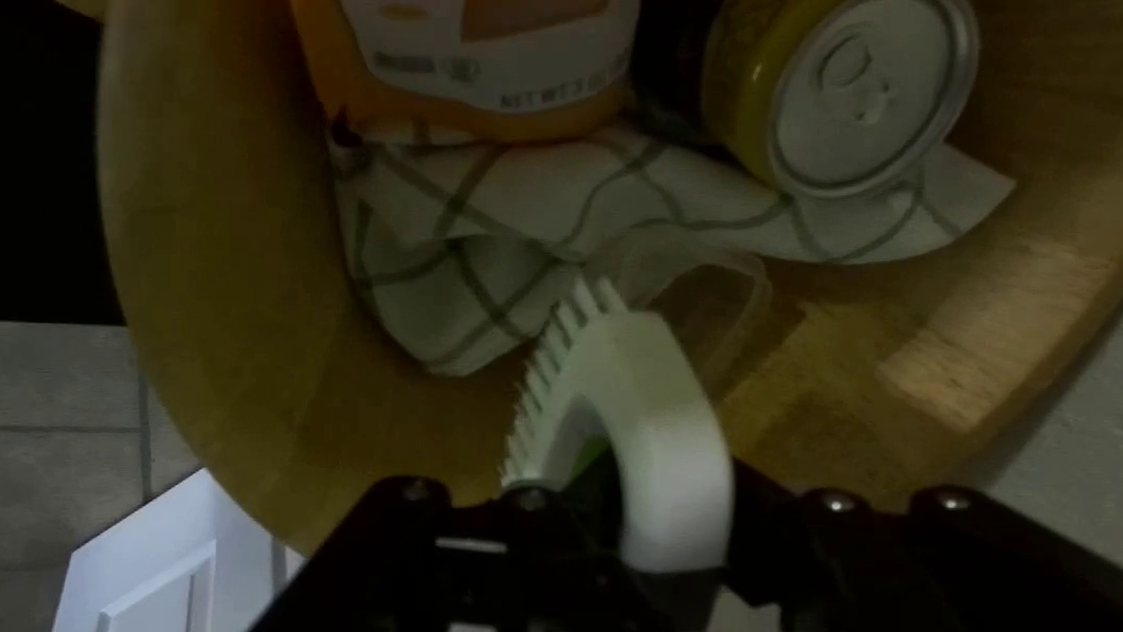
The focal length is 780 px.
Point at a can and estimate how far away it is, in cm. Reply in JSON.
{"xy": [823, 83], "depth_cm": 18.3}
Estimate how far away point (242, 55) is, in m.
0.165
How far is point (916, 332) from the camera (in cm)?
29.4
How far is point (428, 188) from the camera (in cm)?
22.9
